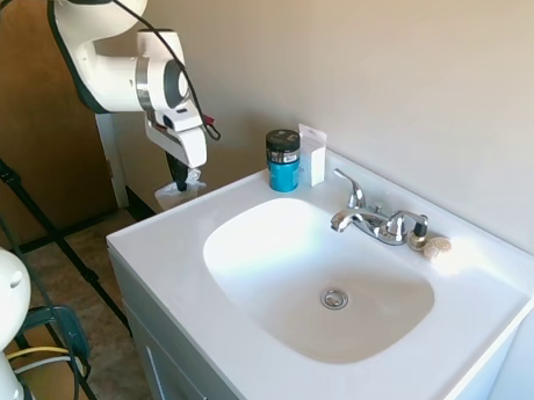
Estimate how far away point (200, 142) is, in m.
0.901
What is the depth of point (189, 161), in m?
0.900
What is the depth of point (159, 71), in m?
0.772
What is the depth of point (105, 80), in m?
0.763
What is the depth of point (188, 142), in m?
0.886
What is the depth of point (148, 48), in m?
0.802
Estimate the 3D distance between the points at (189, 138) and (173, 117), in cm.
4.9
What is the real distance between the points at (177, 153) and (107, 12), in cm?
39.1
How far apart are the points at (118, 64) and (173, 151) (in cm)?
21.8
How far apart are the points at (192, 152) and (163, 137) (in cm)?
10.9
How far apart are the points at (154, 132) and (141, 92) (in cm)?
22.3
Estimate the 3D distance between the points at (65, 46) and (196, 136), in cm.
28.4
